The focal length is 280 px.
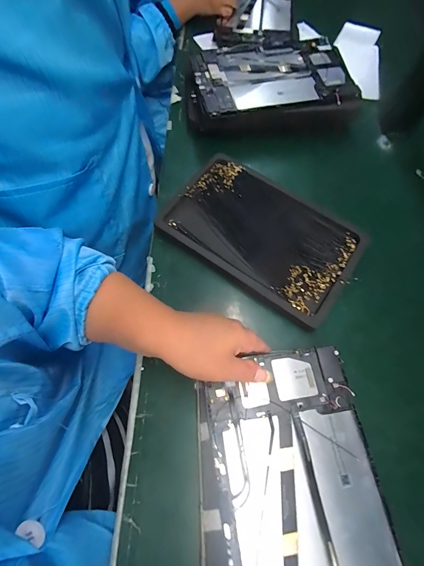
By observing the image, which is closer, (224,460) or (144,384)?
(224,460)

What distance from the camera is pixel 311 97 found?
0.427 m

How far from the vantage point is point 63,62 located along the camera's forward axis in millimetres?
235

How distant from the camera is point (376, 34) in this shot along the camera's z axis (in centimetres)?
56.4

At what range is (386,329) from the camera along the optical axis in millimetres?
361

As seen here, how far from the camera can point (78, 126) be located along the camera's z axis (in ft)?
0.914

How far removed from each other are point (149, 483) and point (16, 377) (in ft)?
0.573

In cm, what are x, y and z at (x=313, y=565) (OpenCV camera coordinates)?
(8.7, 24.1, 24.1)

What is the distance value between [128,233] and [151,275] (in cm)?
11.9

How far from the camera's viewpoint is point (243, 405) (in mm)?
287

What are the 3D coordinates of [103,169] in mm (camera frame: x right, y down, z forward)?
(-131, -137, 340)

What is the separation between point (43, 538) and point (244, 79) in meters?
0.573

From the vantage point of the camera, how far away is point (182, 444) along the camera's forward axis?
0.985ft

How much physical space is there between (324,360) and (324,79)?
0.426 metres

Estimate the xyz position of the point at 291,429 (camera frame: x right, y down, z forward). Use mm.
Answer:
(79, 146, 281)

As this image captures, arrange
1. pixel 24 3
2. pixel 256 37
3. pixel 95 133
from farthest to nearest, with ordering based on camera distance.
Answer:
pixel 256 37
pixel 95 133
pixel 24 3

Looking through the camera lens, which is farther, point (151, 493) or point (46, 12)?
point (151, 493)

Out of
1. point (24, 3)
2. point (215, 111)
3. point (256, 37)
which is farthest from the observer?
point (256, 37)

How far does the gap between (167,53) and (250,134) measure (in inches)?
12.39

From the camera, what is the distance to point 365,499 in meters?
0.258

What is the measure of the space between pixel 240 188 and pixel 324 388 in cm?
27.9

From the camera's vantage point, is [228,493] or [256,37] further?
[256,37]

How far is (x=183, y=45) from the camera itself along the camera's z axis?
564mm
